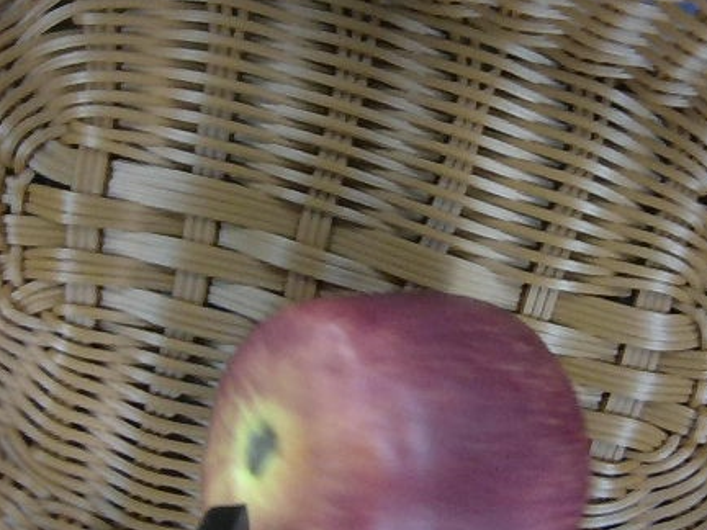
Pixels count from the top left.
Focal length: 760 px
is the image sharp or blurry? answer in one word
blurry
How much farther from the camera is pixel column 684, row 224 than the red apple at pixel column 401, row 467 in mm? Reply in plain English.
Estimated 55 millimetres.
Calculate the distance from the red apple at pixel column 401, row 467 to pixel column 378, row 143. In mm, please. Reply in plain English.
Around 92 millimetres.
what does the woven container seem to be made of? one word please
wicker
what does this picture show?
it shows a reddish apple with a yellow patch sitting in a woven wicker basket.
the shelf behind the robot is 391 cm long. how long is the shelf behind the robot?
391 cm
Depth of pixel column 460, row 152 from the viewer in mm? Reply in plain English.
It's 209 millimetres away.
